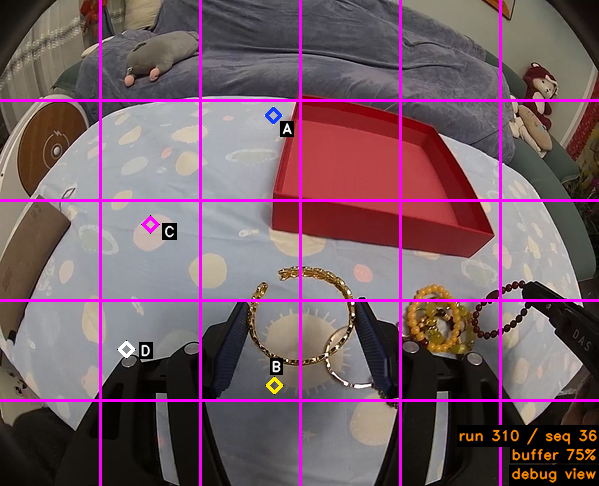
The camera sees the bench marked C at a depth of 20.5 centimeters.
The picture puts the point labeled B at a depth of 14.4 centimeters.
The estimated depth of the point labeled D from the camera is 13.6 centimeters.
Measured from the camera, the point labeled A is 35.4 centimeters away.
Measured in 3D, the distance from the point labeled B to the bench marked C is 19.5 centimeters.
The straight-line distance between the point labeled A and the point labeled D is 39.2 centimeters.
